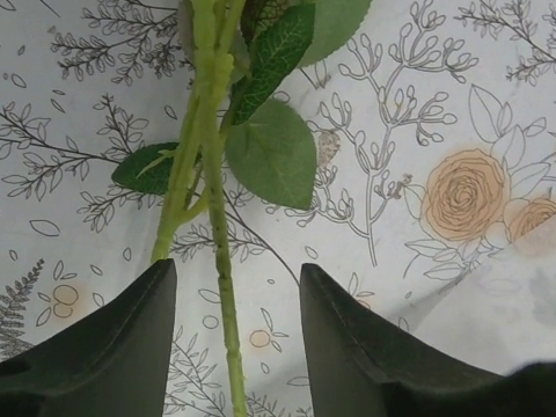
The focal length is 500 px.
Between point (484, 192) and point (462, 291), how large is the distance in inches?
1.74

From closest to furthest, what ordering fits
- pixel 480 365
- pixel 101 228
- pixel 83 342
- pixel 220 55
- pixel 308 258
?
pixel 83 342
pixel 220 55
pixel 101 228
pixel 308 258
pixel 480 365

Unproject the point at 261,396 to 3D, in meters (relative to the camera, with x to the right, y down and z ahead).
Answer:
(-0.007, 0.080, 0.212)

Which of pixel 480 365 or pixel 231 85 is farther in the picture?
pixel 480 365

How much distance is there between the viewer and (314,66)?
179 mm

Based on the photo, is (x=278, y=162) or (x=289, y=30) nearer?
(x=289, y=30)

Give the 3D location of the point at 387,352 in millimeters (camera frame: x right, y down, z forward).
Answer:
(18, 24, 84)

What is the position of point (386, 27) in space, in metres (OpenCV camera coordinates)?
(0.039, -0.065, 0.181)

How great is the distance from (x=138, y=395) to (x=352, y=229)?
125mm

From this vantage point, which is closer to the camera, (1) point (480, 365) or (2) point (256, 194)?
(2) point (256, 194)

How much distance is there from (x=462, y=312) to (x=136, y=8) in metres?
0.181

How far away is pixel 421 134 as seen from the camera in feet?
0.644

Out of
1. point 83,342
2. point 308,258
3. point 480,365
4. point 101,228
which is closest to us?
point 83,342

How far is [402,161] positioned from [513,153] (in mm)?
49

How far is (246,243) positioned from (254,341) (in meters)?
0.043

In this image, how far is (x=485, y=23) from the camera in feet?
0.623

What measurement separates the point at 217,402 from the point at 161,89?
5.09 inches

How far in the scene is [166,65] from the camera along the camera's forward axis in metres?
0.166

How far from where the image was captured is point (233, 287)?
0.186 m

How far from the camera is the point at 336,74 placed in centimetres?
18.1

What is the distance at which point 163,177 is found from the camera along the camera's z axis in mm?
173

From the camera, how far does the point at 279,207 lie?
0.624ft

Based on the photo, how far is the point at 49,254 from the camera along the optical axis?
0.569ft
